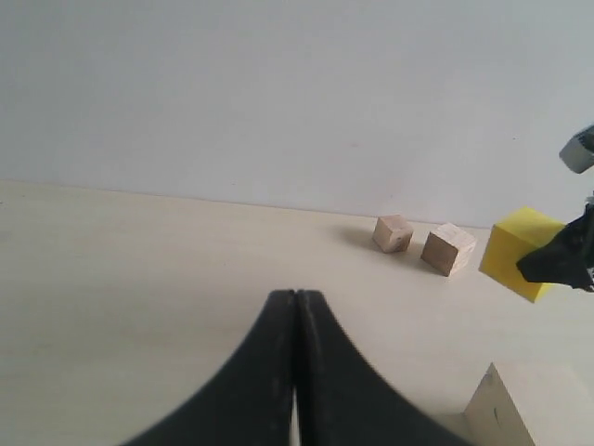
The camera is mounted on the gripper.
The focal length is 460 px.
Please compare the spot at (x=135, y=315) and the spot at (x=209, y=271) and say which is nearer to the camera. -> the spot at (x=135, y=315)
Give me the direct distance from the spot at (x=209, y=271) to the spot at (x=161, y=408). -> 7.6 inches
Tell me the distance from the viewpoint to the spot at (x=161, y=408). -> 16.7 inches
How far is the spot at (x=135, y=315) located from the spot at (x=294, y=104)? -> 13.6 inches
